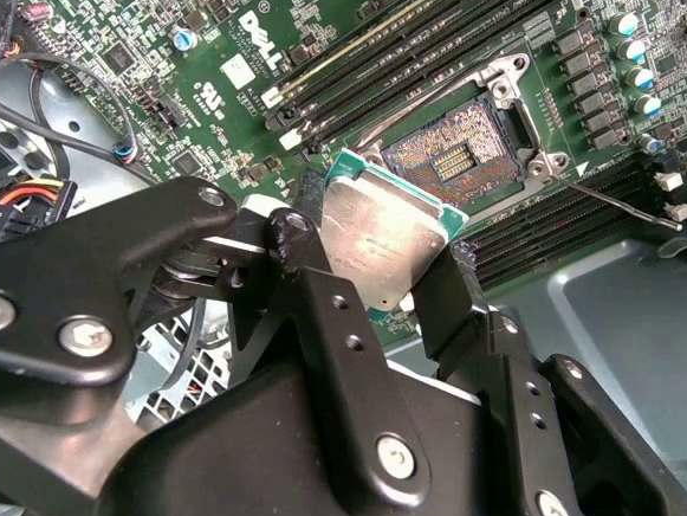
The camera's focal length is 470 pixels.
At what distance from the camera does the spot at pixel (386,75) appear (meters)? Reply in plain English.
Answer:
The spot at pixel (386,75) is at a depth of 0.219 meters.
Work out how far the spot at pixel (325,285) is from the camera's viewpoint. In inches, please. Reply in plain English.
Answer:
Relative to the camera, the spot at pixel (325,285) sits at a depth of 3.7 inches.
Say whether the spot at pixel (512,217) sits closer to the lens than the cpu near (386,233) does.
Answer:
no
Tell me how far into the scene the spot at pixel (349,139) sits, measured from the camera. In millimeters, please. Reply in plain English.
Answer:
The depth of the spot at pixel (349,139) is 238 millimeters.
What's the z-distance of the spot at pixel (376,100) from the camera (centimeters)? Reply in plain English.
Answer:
The depth of the spot at pixel (376,100) is 22.5 centimeters.
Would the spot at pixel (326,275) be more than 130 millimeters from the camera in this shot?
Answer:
no
